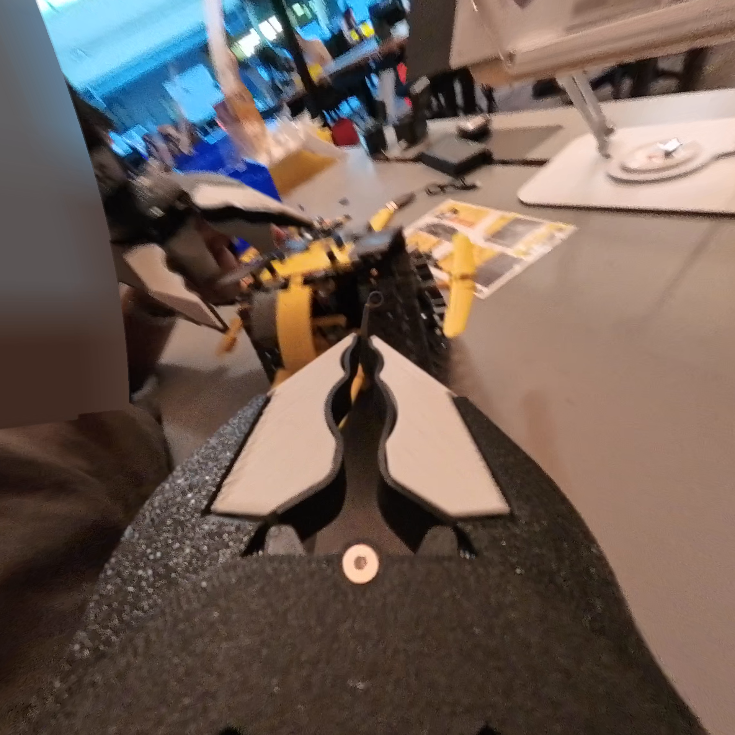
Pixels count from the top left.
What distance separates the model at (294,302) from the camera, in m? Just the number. 0.193
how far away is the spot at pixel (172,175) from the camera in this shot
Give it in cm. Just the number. 25.3
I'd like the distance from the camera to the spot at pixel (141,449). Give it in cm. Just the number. 28.9
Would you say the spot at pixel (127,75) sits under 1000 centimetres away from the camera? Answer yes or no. yes
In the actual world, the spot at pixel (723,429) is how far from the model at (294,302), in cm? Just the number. 25.3
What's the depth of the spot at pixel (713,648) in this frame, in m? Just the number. 0.126
